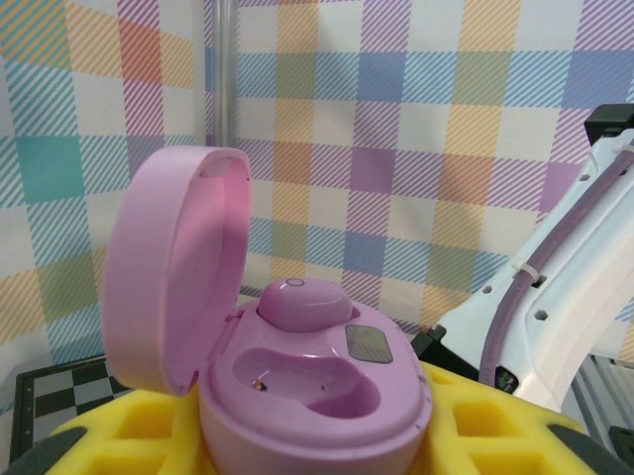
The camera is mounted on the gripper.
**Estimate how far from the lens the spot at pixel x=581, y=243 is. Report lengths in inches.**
8.1

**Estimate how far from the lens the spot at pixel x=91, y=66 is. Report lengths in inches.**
22.2

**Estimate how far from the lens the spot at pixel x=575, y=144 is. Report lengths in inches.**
25.5

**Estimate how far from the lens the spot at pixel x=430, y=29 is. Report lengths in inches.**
27.0

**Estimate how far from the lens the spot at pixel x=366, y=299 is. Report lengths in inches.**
33.6

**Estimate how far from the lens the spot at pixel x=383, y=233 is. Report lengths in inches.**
31.7

